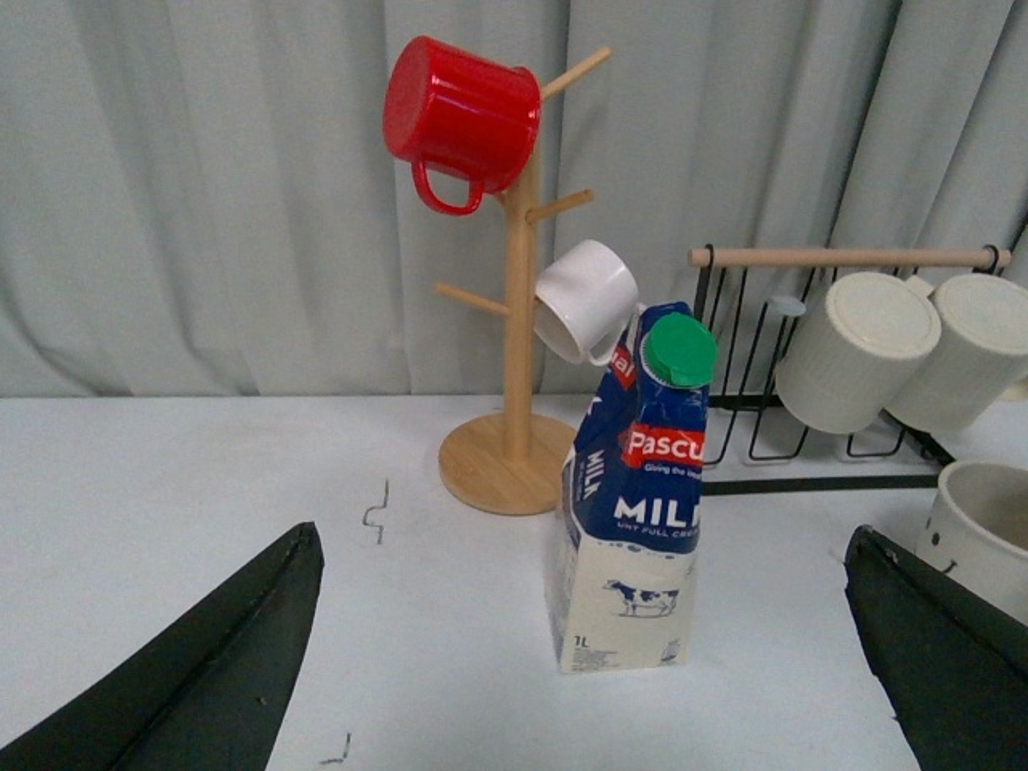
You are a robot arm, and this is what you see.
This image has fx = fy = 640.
the cup at 461,113 real width ... 0.088 m
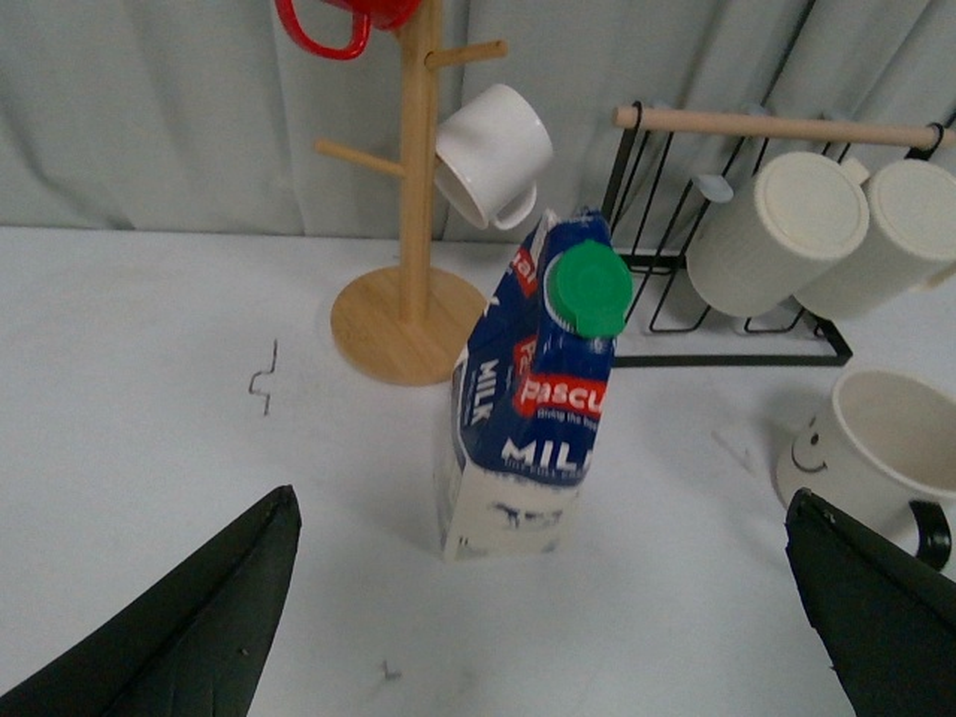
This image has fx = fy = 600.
the cap at 589,280 real width ... 0.030 m
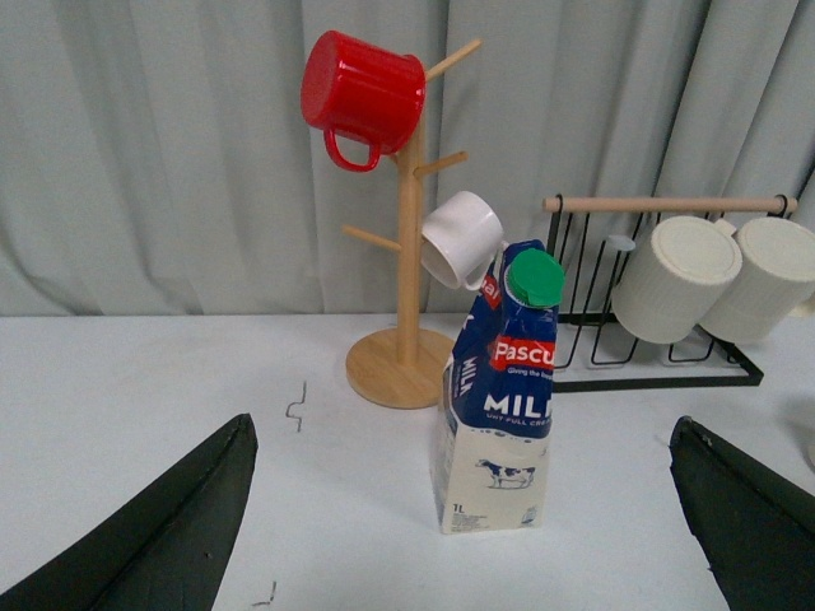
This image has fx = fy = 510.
the small white mug at 683,267 real width ... 0.076 m
